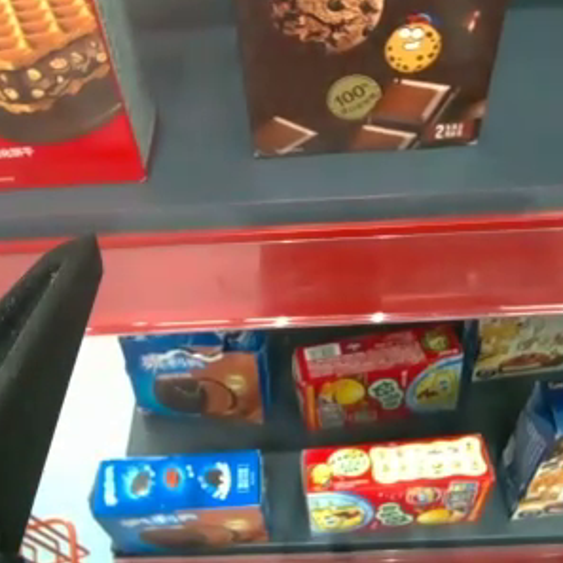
Which is closest to the camera between the wafer box at pixel <370, 23> and the cookie box at pixel <402, 482>? Use a full sentence. Looking at the wafer box at pixel <370, 23> and the cookie box at pixel <402, 482>, the camera sits closer to the wafer box.
Quick question, how long is the cookie box at pixel <402, 482>? Use a full sentence. The span of the cookie box at pixel <402, 482> along its longest direction is 0.149 metres.
